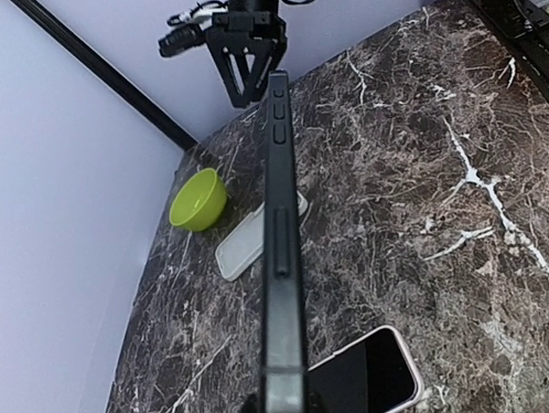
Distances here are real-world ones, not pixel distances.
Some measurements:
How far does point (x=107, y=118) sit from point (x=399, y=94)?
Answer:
64.4cm
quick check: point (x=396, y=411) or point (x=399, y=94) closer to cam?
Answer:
point (x=396, y=411)
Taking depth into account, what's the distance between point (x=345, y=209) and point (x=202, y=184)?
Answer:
29.5cm
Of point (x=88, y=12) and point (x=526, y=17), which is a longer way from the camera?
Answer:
point (x=88, y=12)
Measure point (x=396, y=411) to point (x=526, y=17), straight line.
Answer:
48.5cm
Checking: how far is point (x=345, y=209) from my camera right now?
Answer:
43.7cm
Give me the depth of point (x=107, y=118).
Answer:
80.4cm
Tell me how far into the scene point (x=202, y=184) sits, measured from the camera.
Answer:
64.3cm
